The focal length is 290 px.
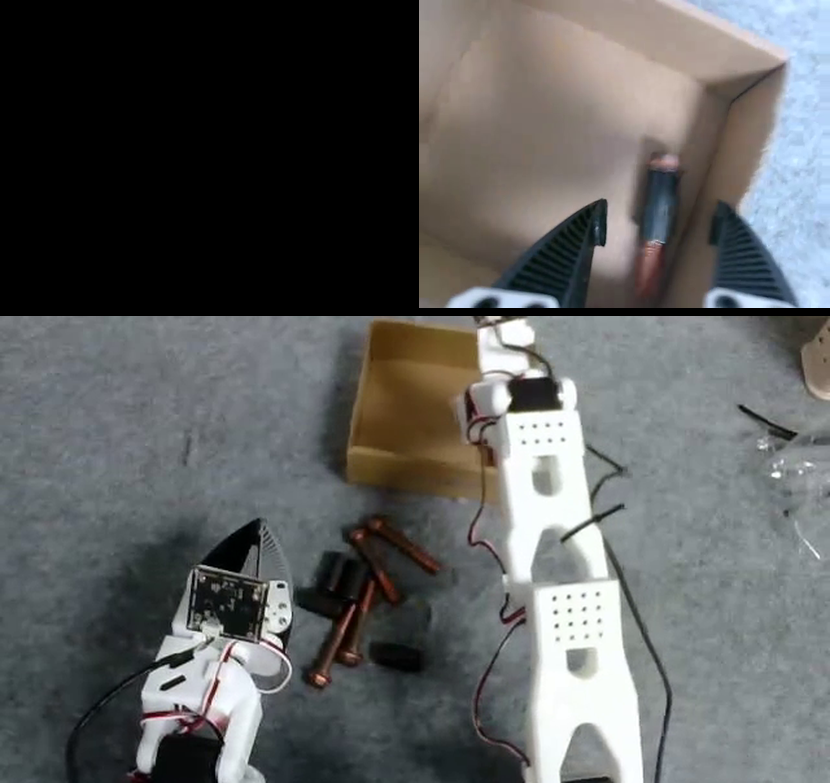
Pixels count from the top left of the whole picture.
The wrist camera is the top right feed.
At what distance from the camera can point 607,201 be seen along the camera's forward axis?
160 millimetres

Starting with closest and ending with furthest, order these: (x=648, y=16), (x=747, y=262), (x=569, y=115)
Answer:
(x=747, y=262) → (x=648, y=16) → (x=569, y=115)

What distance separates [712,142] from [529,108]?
10.6cm

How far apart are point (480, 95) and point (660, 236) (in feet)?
0.409

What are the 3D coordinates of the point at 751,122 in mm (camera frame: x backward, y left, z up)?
(-137, -56, 15)

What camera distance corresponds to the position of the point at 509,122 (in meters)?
0.161

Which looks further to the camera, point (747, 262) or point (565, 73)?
point (565, 73)

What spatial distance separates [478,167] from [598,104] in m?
0.074

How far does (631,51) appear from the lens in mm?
169

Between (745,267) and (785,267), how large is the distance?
98 millimetres

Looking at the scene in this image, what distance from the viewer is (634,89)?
0.553ft

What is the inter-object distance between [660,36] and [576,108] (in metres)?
0.060

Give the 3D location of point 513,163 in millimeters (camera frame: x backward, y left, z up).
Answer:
(-159, 65, -5)

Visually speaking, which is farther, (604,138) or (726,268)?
(604,138)

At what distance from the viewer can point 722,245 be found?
0.099 m

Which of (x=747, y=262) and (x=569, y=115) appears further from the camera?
(x=569, y=115)

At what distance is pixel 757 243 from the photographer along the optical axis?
9.5cm

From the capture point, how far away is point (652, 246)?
0.148m

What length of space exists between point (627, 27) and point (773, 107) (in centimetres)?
8.0

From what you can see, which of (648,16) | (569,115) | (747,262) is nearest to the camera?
(747,262)

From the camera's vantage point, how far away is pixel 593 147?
0.535 ft

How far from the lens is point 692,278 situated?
13.1 centimetres

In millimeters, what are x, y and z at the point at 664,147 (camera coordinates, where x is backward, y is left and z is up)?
(-166, -18, 4)
